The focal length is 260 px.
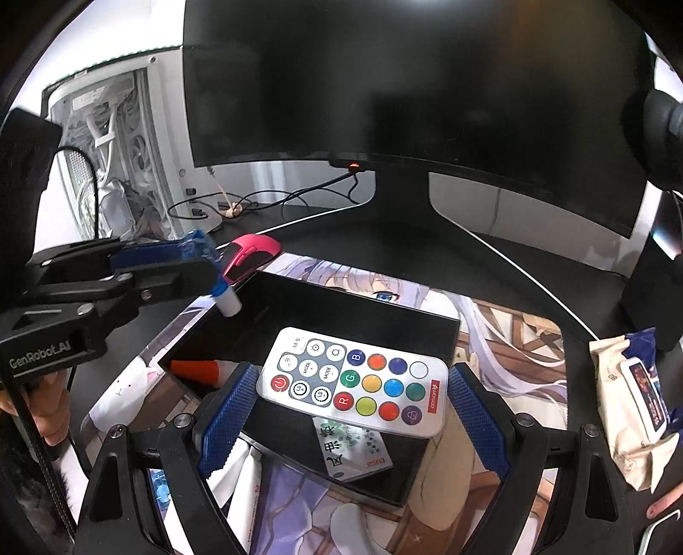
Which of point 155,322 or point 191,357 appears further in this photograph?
point 155,322

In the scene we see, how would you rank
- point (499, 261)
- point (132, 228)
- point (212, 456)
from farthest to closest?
point (132, 228)
point (499, 261)
point (212, 456)

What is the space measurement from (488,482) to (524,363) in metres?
0.121

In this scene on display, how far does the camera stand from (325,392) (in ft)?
0.344

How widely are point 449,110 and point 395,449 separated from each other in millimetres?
279

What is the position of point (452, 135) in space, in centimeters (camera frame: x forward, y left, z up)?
(19.3, -9.0, 14.5)

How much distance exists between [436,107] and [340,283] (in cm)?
22.4

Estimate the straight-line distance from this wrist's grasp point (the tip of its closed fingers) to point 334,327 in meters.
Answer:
0.091

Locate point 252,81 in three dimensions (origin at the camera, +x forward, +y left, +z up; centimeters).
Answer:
(22.4, 12.4, 26.5)

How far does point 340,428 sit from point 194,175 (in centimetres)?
47.6

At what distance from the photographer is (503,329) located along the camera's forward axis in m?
0.241

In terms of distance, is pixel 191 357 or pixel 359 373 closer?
pixel 359 373

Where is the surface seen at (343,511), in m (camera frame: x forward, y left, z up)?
(0.130, 0.006, -0.143)

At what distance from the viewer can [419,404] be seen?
0.333 feet

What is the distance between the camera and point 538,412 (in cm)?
16.6

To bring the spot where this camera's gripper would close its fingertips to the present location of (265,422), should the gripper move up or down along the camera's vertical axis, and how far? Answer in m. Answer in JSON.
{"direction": "down", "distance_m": 0.061}

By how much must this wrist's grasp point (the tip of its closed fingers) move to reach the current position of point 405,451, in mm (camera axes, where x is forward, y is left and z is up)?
(30, -36, -72)

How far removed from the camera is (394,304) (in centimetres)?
17.6

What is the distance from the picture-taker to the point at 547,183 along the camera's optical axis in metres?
0.173

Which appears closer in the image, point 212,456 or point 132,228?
point 212,456

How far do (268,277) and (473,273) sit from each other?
0.250m

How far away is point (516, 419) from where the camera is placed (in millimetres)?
66

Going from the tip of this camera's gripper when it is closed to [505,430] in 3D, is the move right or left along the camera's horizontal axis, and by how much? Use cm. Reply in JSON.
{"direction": "right", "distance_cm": 4.6}

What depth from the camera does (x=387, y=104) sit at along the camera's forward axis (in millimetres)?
198

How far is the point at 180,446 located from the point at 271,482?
128 mm

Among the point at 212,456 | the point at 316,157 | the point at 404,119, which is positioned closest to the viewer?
the point at 212,456

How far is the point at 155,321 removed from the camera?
289mm
